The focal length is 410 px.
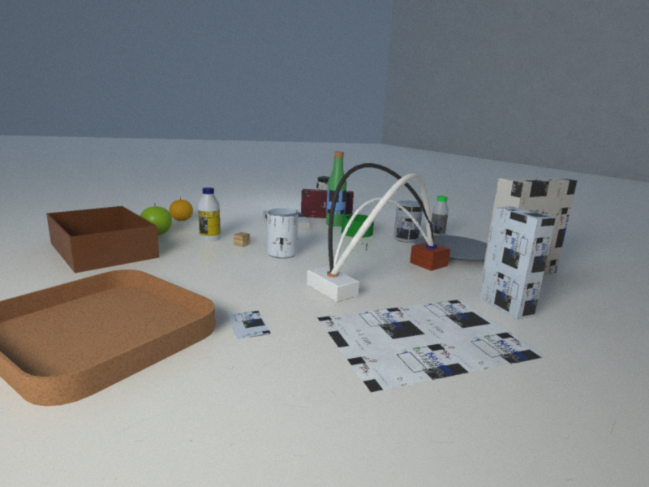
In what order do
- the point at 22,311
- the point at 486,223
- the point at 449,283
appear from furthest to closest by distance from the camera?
the point at 486,223
the point at 449,283
the point at 22,311

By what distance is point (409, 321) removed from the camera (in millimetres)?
711

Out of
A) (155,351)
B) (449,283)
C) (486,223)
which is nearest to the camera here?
(155,351)

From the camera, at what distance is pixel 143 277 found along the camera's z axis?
2.536ft

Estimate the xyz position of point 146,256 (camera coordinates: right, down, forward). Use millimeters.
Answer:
(-407, 29, 936)

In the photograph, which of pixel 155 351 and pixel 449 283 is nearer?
pixel 155 351

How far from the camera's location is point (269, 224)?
0.98m

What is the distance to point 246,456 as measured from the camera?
41.4 cm

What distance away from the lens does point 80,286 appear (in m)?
0.73

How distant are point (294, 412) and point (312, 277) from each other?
1.203 feet

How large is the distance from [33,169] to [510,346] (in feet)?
7.99

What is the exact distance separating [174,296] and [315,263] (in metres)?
0.35

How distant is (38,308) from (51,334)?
0.10 m

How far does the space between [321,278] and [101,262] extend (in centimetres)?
47.8

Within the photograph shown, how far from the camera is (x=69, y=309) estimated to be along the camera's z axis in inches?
27.06

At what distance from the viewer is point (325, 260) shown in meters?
0.99

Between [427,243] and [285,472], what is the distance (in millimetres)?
695

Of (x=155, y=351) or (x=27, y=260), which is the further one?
(x=27, y=260)

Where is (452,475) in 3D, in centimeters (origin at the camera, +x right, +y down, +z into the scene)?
(12.6, 22.8, 40.4)

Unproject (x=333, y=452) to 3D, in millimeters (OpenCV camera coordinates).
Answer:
(10, 216, 424)

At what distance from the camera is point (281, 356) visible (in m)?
0.59

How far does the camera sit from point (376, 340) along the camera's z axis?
0.64 metres
